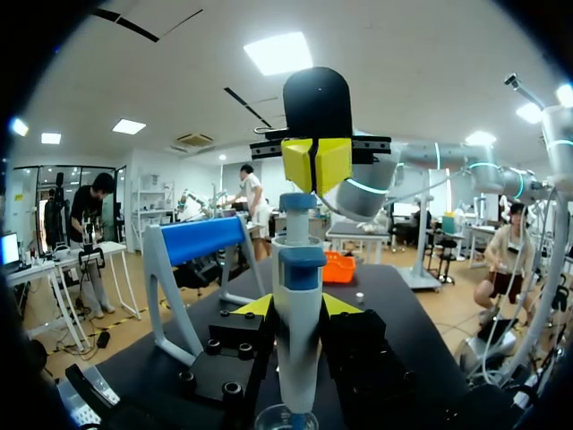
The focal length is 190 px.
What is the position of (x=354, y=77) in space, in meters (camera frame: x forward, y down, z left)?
(1.747, -1.813, -0.725)

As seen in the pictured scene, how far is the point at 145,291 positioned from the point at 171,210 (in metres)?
3.06

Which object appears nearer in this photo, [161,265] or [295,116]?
[295,116]

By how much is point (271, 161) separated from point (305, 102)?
6.00m

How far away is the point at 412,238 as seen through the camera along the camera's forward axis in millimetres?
4450

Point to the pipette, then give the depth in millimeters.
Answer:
[298,349], 101 millimeters

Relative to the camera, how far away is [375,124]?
3.12 meters

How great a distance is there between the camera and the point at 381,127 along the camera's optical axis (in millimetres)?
3194

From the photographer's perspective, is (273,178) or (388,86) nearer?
(388,86)

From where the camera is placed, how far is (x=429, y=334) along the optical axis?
1.063ft

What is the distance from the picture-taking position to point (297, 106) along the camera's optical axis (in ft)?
0.52

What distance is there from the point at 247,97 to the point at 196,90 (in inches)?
30.01

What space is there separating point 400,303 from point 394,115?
3280 millimetres

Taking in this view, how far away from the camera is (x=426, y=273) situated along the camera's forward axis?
89.53 inches

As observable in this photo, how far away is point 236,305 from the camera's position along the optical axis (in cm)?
51.8

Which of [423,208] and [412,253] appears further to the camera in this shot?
[412,253]

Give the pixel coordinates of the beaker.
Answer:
[287, 417]

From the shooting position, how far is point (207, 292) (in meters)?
2.08

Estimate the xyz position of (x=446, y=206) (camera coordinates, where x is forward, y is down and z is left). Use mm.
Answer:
(4699, -574, -4818)
